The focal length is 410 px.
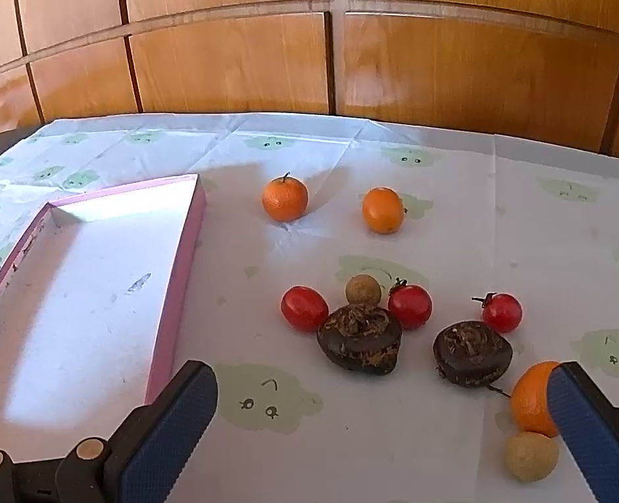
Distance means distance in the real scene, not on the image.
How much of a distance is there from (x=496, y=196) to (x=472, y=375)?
0.214 meters

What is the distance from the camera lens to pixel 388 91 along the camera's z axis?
48.3 cm

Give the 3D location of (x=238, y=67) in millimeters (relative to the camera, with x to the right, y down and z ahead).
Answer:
(-113, -267, 546)

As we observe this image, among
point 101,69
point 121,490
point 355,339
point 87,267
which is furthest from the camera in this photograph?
point 101,69

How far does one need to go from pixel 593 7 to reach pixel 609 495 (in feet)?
1.572

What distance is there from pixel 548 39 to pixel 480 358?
380mm

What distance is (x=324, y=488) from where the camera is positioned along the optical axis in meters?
0.178

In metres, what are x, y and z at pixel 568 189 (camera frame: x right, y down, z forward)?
(0.267, -0.066, 0.355)

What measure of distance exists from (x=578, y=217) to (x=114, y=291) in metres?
0.416

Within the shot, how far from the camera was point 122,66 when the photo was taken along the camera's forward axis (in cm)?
62.6

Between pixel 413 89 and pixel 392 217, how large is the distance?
9.42 inches

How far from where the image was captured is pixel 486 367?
204mm

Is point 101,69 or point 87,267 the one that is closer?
point 87,267

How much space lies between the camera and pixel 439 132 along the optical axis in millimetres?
467

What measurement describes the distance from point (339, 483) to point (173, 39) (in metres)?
0.631

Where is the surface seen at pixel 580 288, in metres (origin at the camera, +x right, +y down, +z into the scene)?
(0.203, 0.030, 0.255)

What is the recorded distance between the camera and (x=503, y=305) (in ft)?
0.766

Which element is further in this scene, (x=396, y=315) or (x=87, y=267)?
(x=87, y=267)

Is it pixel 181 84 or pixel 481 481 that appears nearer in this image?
pixel 481 481

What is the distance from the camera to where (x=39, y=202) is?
44.2 centimetres

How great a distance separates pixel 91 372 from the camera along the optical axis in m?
0.236

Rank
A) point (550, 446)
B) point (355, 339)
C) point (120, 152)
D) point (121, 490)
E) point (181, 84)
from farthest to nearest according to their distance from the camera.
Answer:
1. point (181, 84)
2. point (120, 152)
3. point (355, 339)
4. point (550, 446)
5. point (121, 490)

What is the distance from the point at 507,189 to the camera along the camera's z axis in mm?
364
